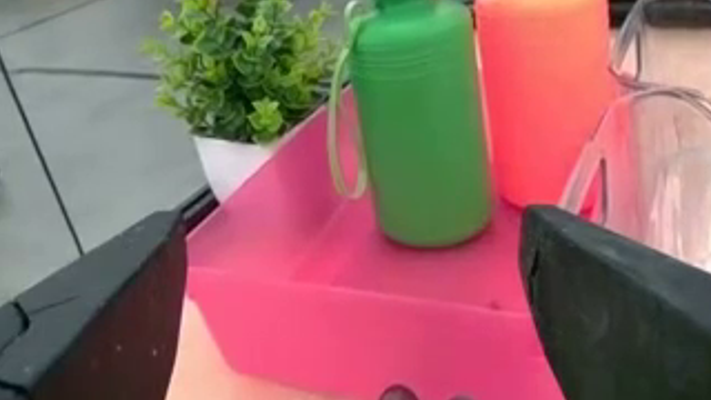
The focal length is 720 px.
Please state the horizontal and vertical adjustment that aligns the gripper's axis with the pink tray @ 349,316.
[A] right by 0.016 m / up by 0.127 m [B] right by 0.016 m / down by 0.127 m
B
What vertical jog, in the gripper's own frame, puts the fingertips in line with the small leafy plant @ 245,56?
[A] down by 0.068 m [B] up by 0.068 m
A
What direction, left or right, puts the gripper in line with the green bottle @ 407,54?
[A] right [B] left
A
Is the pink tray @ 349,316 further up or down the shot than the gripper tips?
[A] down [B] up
A
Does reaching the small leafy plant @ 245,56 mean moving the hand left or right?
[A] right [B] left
B
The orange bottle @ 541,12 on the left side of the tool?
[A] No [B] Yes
A
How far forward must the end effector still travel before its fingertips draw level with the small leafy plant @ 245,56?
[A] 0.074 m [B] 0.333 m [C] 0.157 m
B
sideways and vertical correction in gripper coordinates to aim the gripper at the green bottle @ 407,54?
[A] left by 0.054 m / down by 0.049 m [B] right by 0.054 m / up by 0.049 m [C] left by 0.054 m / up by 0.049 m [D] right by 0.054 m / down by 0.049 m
D
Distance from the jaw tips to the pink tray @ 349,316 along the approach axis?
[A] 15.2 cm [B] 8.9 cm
A
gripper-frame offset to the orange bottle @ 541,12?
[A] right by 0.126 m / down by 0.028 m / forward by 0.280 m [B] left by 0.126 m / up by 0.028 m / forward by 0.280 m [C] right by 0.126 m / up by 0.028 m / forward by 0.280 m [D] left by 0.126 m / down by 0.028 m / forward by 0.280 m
A
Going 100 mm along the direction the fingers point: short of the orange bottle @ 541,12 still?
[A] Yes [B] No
A
